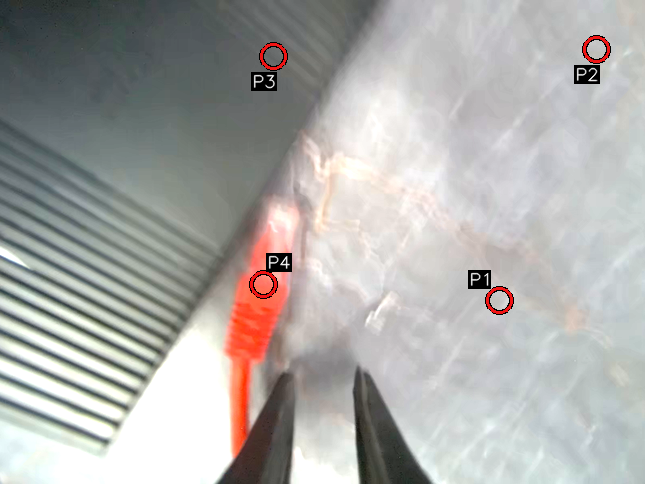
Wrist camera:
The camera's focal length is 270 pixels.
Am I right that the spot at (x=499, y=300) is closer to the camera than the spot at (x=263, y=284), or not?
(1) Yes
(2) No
(2) No

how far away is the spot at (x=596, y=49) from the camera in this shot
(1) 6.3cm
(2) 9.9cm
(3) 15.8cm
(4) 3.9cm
(2) 9.9cm

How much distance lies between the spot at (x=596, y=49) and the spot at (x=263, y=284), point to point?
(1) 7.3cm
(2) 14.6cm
(2) 14.6cm

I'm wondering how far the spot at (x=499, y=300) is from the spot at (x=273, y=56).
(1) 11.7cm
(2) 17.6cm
(1) 11.7cm

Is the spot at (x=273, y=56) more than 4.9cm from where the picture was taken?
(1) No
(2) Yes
(2) Yes

